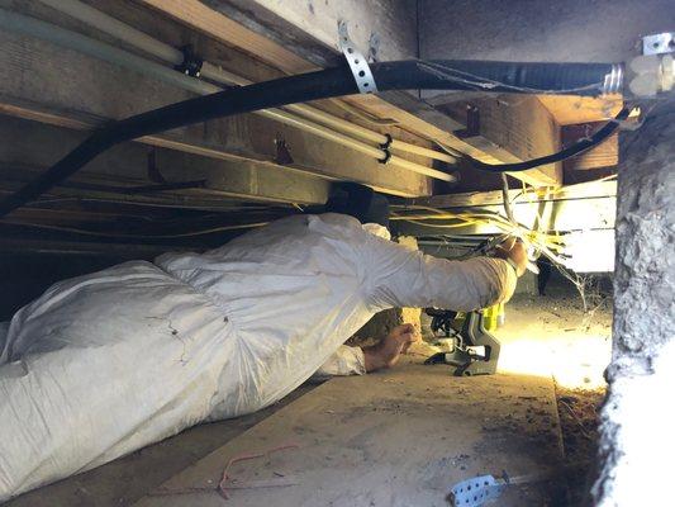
how much farther is the wooden beam @ (x=512, y=132) compared to the black cable @ (x=552, y=156)
Give it in meters. No need to be exact. -> 0.4
how much farther is the black tool @ (x=465, y=342) compared to the spot at pixel (x=90, y=306)
Give it in meters. No need to be exact. -> 0.8
How far into the scene is the spot at pixel (x=655, y=141), counting from the camera, in meters? No need to be exact. -> 1.5
Is the spot at pixel (x=120, y=154) farther from the camera than the spot at pixel (x=308, y=15), or is it the other way around? -> spot at pixel (x=120, y=154)
Give the 3D distance separating the black tool @ (x=465, y=342) and the wooden beam @ (x=512, y=132). Give it in meters. No need to be exact. -> 0.8
How much distance lies between the spot at pixel (x=308, y=15) and the black cable @ (x=552, y=156), point to point, in meters? No need to be exact. -> 0.7
